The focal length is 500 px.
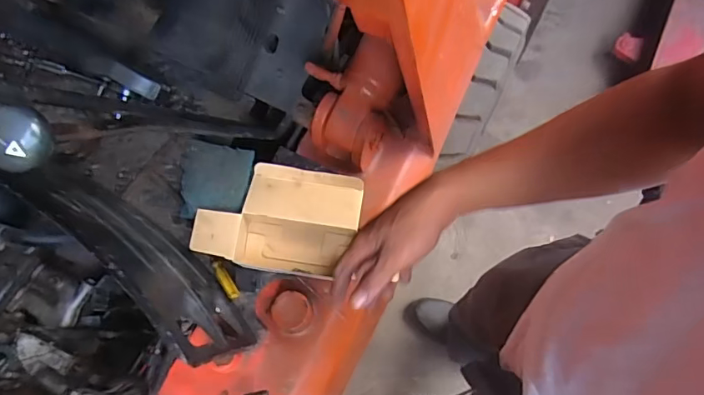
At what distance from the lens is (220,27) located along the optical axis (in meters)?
0.92

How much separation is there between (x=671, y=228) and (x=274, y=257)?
60.5 cm

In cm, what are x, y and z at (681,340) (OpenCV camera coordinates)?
(15.5, 6.7, 23.3)

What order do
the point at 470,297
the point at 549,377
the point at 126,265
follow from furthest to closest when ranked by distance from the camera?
the point at 470,297
the point at 126,265
the point at 549,377

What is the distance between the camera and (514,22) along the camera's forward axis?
3.413ft

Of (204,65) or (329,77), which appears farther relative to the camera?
(204,65)

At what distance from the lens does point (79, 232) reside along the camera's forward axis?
585 millimetres

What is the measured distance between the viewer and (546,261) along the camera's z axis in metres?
0.63

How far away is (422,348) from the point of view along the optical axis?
138.5 cm

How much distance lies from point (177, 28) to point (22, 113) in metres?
0.67

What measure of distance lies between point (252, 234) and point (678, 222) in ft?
2.08

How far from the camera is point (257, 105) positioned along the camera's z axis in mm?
918

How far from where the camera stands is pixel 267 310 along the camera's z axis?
78.3 cm

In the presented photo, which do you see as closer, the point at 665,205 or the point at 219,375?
the point at 665,205

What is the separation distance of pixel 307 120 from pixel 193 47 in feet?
0.88

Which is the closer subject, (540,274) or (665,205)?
(665,205)

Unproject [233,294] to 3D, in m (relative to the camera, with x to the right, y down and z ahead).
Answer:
(-0.183, 0.149, 0.764)

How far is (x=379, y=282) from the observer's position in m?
0.47

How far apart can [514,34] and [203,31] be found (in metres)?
0.61

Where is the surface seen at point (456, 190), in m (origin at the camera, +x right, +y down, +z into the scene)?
(0.094, -0.006, 0.447)

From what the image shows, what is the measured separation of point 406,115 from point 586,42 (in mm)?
1257

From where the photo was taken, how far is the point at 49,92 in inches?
17.46

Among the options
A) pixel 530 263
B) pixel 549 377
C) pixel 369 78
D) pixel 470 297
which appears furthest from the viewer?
pixel 470 297
